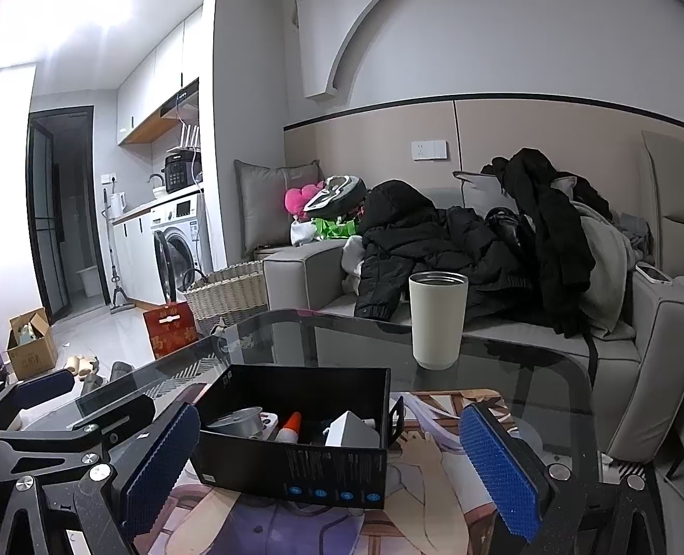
[request] I want to know how far the point at (508, 460) is from the camera.
[reply] 0.07 m
[request] What depth does the camera see the point at (400, 229) at?
[reply] 1.14 m
[request] Estimate depth: the point at (68, 245).
[reply] 2.38 m
[request] If I drew a straight line from the point at (400, 229) to the point at (189, 173), how long would it be?
[reply] 1.37 m
[request] Would the point at (189, 173) be farther from the viewpoint than the point at (104, 271)? Write 1 for yes and 0 for no.
[reply] 0
